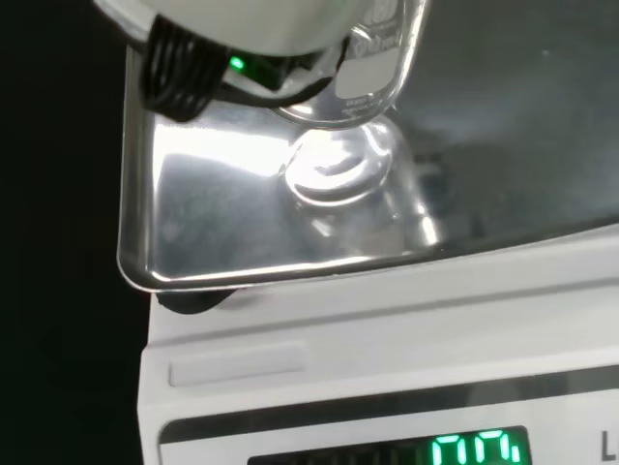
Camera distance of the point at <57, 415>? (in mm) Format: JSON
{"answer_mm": 232}
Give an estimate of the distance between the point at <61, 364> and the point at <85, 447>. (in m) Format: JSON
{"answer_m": 0.036}
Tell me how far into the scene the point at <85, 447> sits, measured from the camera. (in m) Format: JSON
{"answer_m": 0.225}
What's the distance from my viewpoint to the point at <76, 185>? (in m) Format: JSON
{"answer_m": 0.280}
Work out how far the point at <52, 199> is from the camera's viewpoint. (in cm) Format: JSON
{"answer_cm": 27.8}
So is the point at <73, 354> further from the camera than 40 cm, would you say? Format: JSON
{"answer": false}
